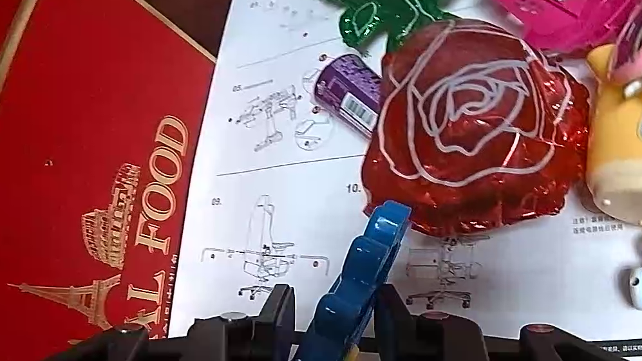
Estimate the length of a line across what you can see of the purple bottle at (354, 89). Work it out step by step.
Actual size ≈ 4.0 cm
Opposite edges: (336, 116), (370, 68)
Apparent size = √((370 − 336)² + (116 − 68)²) = 59 px
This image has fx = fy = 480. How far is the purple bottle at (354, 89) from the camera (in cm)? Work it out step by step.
Depth = focal length × actual size ÷ apparent size = 480 × 4.0 ÷ 59 = 32.5 cm
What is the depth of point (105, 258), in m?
0.329
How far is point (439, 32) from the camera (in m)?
0.259
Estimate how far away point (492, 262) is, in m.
0.263
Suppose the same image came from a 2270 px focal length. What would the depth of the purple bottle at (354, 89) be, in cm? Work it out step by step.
Depth = focal length × actual size ÷ apparent size = 2270 × 4.0 ÷ 59 = 153.9 cm
